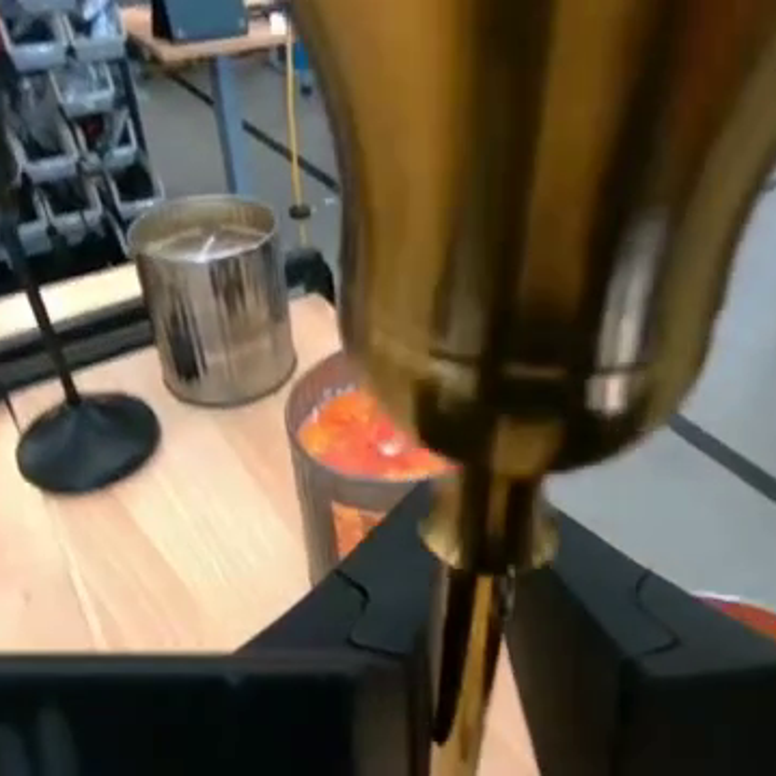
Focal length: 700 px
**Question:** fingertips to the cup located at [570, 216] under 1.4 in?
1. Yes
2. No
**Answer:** 2

